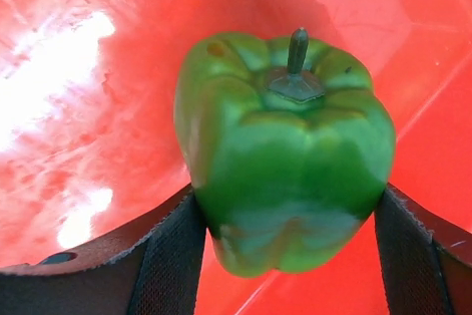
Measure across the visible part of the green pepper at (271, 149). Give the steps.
Actual size: about 6.8 cm
Edge pixels: (191, 174), (388, 113)
Apparent size = sqrt((388 - 191)^2 + (174 - 113)^2) = 206 px
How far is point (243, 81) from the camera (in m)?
0.125
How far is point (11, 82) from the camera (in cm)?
16.0
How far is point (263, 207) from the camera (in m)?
0.117
